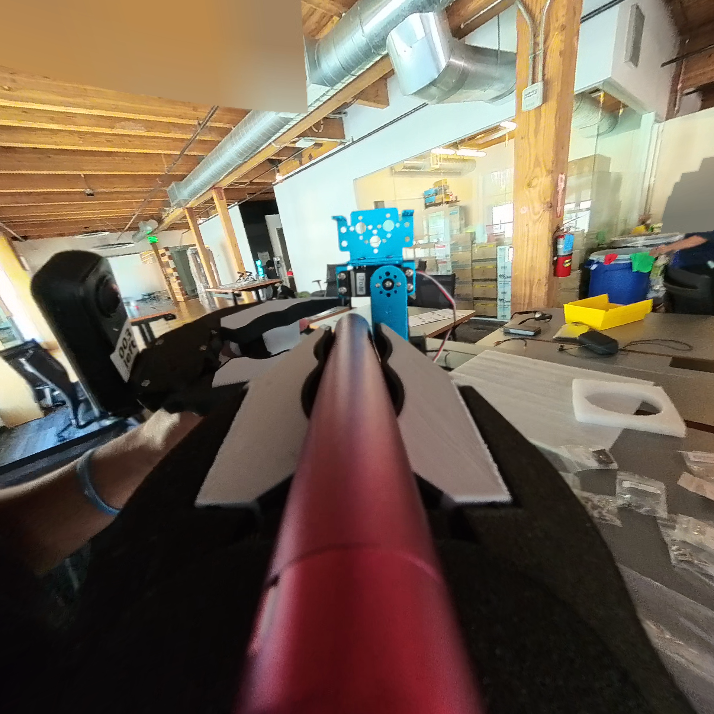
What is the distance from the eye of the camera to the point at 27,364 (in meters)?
2.186

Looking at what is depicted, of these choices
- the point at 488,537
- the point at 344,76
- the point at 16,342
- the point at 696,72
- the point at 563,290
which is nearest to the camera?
the point at 488,537

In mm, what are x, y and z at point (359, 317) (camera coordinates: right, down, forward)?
(1, -21, 156)

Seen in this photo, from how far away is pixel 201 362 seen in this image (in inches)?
8.56

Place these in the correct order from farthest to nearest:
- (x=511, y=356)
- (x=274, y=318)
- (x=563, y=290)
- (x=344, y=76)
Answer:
(x=563, y=290) → (x=344, y=76) → (x=511, y=356) → (x=274, y=318)

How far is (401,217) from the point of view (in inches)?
8.83

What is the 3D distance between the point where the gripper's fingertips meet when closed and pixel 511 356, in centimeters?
66.3

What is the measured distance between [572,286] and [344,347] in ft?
14.249

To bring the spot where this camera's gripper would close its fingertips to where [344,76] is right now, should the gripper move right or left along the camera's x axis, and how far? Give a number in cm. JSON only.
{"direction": "left", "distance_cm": 11.2}

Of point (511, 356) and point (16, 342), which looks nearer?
point (511, 356)

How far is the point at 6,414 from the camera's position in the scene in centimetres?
341.4

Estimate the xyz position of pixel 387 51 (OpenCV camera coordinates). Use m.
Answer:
(0.240, -2.421, 2.371)

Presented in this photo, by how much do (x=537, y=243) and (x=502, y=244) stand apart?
1856 millimetres

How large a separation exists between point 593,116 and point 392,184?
2607 millimetres

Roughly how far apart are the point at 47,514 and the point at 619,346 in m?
1.694

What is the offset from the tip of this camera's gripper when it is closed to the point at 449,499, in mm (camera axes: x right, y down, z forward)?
(20, 45, -89)

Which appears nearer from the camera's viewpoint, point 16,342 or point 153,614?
point 153,614

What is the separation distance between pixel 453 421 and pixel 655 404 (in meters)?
0.582

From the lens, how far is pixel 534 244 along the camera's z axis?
235.1 centimetres

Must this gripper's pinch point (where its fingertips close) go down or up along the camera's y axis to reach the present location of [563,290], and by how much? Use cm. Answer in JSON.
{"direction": "up", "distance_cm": 76.4}

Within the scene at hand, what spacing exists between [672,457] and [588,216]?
12.810 feet

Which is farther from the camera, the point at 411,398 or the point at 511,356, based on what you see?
the point at 511,356

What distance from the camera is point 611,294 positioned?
332.0 cm

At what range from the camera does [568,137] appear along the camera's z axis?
2.128m

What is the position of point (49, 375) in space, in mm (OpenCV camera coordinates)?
(-2373, 145, 2313)

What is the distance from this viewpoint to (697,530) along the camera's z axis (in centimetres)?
28.5

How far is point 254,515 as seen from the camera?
62 millimetres
